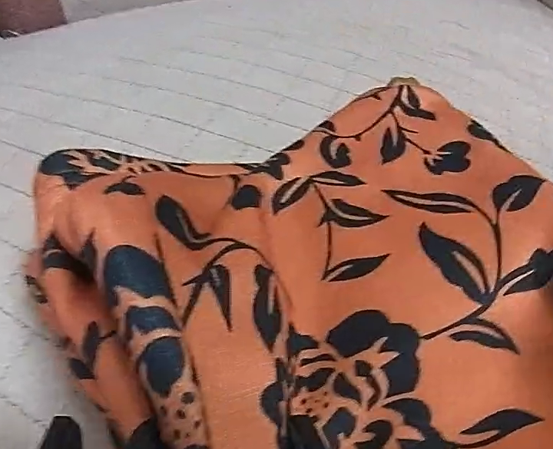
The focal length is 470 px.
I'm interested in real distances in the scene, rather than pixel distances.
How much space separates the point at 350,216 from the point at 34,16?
53.4 cm

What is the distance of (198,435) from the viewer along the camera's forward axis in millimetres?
89

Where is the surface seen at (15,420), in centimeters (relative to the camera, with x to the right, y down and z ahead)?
(-8.6, 6.5, 13.1)

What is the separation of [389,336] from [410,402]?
2.1cm

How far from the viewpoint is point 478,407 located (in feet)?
0.391

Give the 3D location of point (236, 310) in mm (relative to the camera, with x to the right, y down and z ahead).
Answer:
(-10, 21, 112)

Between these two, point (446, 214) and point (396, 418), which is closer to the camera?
point (396, 418)

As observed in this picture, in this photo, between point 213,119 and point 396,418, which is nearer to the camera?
point 396,418

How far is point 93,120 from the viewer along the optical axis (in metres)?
0.265

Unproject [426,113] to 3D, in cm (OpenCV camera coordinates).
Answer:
(6.8, -5.1, 20.1)

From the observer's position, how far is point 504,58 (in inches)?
15.99

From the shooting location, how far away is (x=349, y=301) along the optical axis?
14.3cm

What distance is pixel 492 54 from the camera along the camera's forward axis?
408 millimetres

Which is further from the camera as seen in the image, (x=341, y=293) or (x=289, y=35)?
(x=289, y=35)

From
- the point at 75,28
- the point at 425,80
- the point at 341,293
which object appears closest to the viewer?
the point at 341,293

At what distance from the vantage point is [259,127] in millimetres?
266

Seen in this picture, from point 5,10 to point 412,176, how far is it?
1.868 feet

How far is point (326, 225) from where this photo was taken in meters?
0.164

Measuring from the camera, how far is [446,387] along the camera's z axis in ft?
0.406

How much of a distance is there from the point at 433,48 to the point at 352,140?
264 mm

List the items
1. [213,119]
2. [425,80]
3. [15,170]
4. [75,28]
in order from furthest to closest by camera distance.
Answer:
1. [75,28]
2. [425,80]
3. [213,119]
4. [15,170]

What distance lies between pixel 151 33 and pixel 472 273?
13.03 inches
